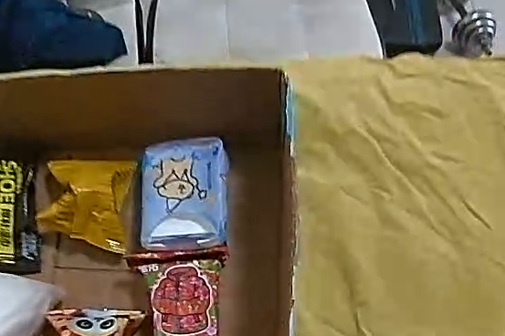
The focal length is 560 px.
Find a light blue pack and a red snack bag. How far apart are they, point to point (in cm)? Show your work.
Light blue pack: pixel (184, 194), depth ~ 44.4 cm
Red snack bag: pixel (184, 317), depth ~ 40.4 cm
Difference in the image plane ~ 9.0 cm
Depth difference = 44.4 - 40.4 = 4.0 cm
Straight-line distance = sqrt(difference in the image plane**2 + depth difference**2) = sqrt(9.0**2 + 4.0**2) = 9.8 cm
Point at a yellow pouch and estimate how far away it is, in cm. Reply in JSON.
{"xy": [86, 203], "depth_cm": 44.8}
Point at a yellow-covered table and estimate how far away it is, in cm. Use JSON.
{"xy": [477, 239], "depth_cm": 43.5}
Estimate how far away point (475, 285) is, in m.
0.419
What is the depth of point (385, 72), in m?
0.515
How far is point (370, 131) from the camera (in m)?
0.485
